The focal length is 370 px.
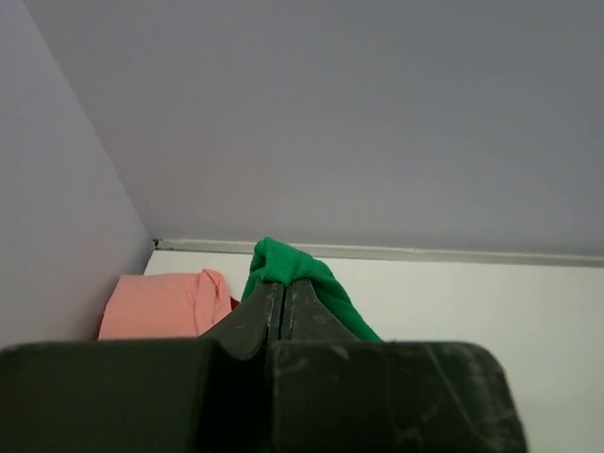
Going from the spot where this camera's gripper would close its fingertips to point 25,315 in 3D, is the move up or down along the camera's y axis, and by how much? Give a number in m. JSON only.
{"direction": "down", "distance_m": 0.106}

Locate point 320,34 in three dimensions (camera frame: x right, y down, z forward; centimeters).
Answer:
(2.2, -27.8, 51.6)

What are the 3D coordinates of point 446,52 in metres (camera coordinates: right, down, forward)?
(0.203, -0.256, 0.522)

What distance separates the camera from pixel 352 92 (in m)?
0.579

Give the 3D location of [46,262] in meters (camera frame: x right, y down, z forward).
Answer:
(-0.399, 0.048, 0.566)

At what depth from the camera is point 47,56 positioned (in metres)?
0.551

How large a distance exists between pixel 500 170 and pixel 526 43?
22.6 cm

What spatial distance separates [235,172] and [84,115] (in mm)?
276

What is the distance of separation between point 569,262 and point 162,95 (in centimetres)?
89.2

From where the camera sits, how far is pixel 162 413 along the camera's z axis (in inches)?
1.21

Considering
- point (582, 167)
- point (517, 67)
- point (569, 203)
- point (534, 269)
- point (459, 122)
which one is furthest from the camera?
point (534, 269)

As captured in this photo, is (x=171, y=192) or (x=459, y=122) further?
(x=171, y=192)

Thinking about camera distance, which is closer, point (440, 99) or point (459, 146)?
point (440, 99)

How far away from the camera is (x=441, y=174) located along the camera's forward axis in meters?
0.686

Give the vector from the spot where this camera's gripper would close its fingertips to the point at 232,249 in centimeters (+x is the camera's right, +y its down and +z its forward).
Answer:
(-16.2, 2.5, 71.1)

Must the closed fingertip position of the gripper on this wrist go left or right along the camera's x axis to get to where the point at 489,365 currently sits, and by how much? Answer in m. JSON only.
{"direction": "right", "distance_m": 0.023}

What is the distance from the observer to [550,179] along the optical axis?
0.675 metres

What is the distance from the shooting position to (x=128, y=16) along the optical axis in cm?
51.4

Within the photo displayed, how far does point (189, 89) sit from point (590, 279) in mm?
874

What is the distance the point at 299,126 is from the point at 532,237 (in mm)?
562

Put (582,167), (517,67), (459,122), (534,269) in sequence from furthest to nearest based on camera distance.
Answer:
(534,269)
(582,167)
(459,122)
(517,67)

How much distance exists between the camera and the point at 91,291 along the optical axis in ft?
2.210

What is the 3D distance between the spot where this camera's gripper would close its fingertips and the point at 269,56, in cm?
48.5

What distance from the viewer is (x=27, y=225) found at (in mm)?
528

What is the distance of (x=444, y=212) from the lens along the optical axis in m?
0.759

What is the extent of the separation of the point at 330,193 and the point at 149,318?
0.418 m

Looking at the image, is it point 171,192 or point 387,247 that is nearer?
point 171,192
